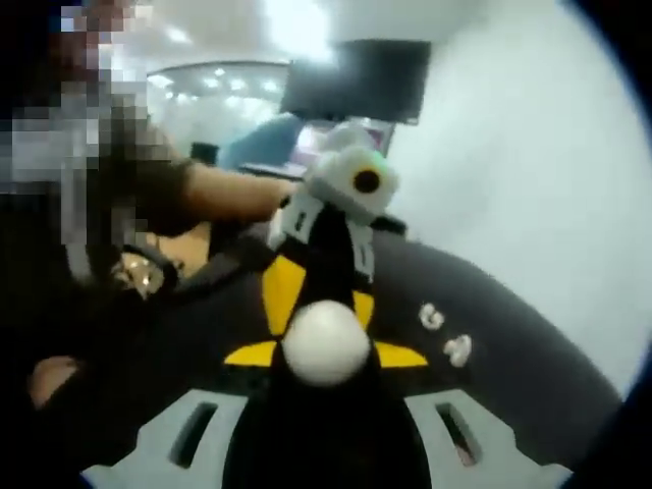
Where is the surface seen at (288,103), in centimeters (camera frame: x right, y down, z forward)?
(-17.4, -65.4, 81.9)

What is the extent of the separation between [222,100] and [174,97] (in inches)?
39.20

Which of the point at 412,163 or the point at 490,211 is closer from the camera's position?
the point at 490,211

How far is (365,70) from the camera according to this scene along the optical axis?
0.592 metres

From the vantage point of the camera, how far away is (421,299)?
10.43 inches

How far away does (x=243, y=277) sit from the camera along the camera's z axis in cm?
20.3

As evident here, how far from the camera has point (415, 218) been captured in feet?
4.187

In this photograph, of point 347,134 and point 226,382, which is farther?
point 347,134

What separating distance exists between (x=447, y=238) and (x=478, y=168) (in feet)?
1.180

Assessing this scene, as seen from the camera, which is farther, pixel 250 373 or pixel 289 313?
pixel 289 313

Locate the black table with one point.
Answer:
[509,336]

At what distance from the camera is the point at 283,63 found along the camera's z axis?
2095 millimetres

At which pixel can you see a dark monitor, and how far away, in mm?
(357, 76), 618 mm

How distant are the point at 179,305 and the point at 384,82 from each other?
809 mm

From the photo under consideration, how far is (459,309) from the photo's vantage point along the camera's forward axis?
0.260m

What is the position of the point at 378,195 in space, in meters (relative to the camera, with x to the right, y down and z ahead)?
(0.045, -0.045, 0.182)

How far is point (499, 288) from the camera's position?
1.467ft

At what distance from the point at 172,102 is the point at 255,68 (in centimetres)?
148.0

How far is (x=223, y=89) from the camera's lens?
7.308 ft

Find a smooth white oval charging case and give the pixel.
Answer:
[326, 343]
